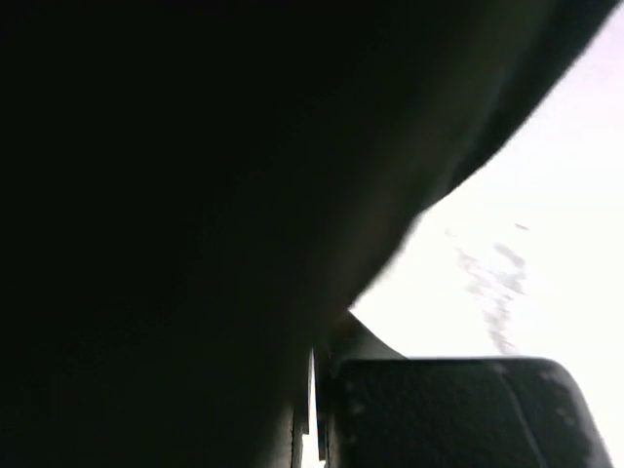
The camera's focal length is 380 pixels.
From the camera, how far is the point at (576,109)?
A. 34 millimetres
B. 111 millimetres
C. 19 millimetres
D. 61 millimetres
B.
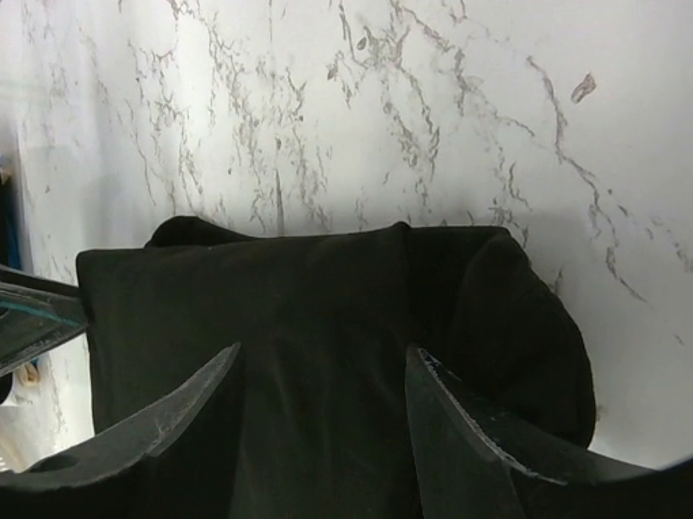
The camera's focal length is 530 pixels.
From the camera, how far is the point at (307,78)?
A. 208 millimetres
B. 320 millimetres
A.
